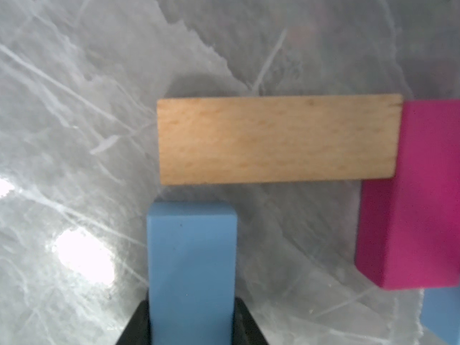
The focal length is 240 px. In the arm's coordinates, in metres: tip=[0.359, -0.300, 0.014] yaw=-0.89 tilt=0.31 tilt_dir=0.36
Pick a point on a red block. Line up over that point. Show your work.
Red block: at (417, 207)
Spot straight below the gripper: (196, 310)
Offset right in the image ≈ 0.071 m
Offset up in the image ≈ 0.042 m
Image right, in the arm's axes = (cos(yaw), sin(yaw)) = (cos(-0.89), sin(-0.89)) = (0.629, -0.777)
Image up, in the arm's axes = (-sin(yaw), cos(yaw)) = (0.777, 0.629)
Move = offset right × image right + offset up × image up = 0.071 × (0.629, -0.777) + 0.042 × (0.777, 0.629) = (0.077, -0.029) m
Target = tip + move = (0.359, -0.300) + (0.077, -0.029) = (0.436, -0.329) m
Length of the move = √(0.077² + (-0.029)²) = 0.082 m
Lined up to begin with (within 0.02 m)? 0.082 ≥ 0.02, so no
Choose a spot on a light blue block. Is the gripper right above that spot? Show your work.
Light blue block: at (190, 230)
Spot straight below the gripper: (196, 310)
Offset right in the image ≈ -0.004 m
Offset up in the image ≈ 0.037 m
Image right, in the arm's axes = (cos(yaw), sin(yaw)) = (cos(-0.89), sin(-0.89)) = (0.629, -0.777)
Image up, in the arm's axes = (-sin(yaw), cos(yaw)) = (0.777, 0.629)
Move = offset right × image right + offset up × image up = -0.004 × (0.629, -0.777) + 0.037 × (0.777, 0.629) = (0.026, 0.026) m
Target = tip + move = (0.359, -0.300) + (0.026, 0.026) = (0.385, -0.274) m
Length of the move = √(0.026² + 0.026²) = 0.037 m
Lined up (within 0.02 m)? 0.037 ≥ 0.02, so no
